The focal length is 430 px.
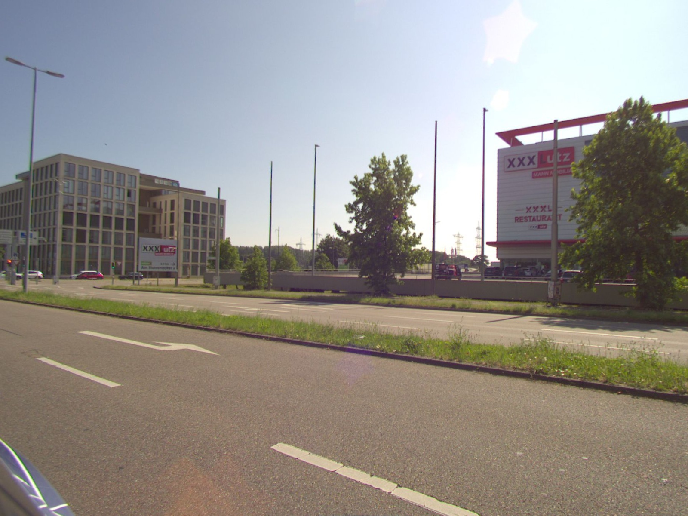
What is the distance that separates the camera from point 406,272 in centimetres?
2937

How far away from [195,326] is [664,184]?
19728mm

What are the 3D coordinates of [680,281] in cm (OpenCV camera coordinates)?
(1690, 116, 2073)

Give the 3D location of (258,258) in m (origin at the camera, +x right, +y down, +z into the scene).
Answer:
(-8.04, 0.00, 40.90)

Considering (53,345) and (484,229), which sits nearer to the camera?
(53,345)

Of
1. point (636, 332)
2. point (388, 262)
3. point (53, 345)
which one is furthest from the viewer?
point (388, 262)

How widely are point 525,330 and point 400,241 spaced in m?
17.1

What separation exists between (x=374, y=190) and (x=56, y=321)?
19854 millimetres

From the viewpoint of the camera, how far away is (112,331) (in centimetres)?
1051

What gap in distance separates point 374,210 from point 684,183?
16729 millimetres

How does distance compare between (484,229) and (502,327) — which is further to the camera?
(484,229)

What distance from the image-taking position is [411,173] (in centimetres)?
3076

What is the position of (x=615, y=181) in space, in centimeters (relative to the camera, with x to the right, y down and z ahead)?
(1346, -366, 2059)

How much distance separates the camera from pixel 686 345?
952 centimetres

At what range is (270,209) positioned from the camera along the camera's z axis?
126 ft

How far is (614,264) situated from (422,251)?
1163 cm

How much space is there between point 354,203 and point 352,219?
1275 mm

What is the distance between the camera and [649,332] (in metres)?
12.5

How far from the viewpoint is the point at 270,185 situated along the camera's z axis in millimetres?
38449

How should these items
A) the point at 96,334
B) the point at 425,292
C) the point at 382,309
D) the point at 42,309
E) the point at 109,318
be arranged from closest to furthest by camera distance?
1. the point at 96,334
2. the point at 109,318
3. the point at 42,309
4. the point at 382,309
5. the point at 425,292

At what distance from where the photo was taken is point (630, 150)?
2080 centimetres

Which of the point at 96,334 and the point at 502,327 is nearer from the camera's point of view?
the point at 96,334

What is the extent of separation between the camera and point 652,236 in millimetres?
19119
